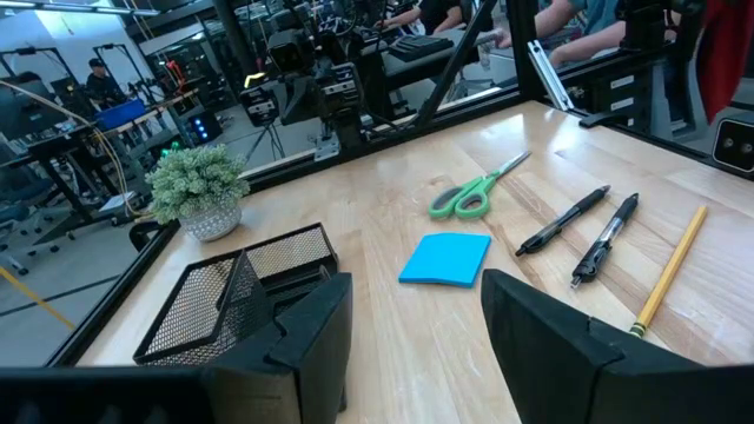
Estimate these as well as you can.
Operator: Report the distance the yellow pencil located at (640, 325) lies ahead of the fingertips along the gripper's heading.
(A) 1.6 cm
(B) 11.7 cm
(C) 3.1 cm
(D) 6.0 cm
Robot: (B)
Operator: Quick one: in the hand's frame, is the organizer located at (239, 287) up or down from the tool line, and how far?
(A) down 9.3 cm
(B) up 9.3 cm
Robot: (A)
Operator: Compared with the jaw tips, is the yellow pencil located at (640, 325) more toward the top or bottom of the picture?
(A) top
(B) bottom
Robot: (B)
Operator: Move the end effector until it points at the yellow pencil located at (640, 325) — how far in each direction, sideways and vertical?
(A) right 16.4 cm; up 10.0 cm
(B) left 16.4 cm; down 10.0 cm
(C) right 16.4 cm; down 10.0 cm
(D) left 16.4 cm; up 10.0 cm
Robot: (C)
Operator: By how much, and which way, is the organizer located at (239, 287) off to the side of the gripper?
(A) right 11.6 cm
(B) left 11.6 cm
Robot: (B)
